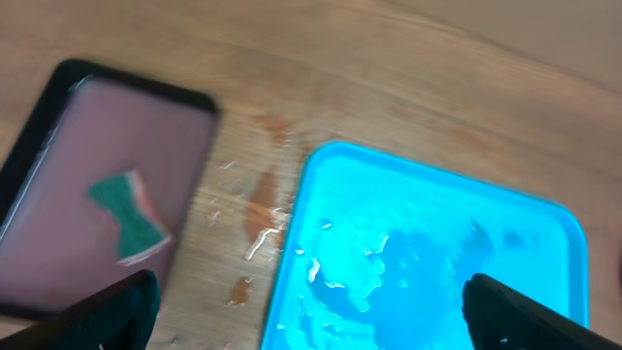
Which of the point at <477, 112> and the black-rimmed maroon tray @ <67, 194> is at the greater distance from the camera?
the point at <477, 112>
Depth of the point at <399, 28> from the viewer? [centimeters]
~48.7cm
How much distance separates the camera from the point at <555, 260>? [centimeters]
~44.1cm
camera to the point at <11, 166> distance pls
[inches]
~13.2in
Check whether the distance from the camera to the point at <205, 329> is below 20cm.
no
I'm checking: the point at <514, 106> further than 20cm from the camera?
yes
